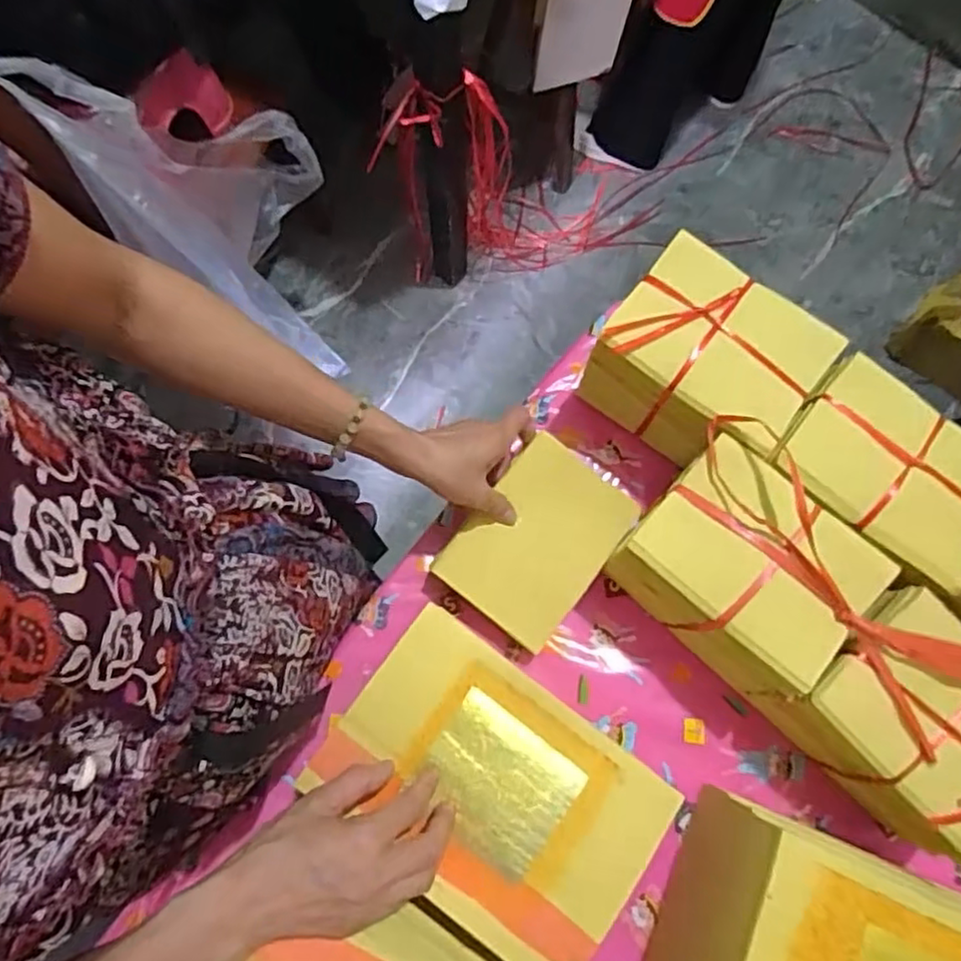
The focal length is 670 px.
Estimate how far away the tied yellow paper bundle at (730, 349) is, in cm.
59.7
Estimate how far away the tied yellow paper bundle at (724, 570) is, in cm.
56.5
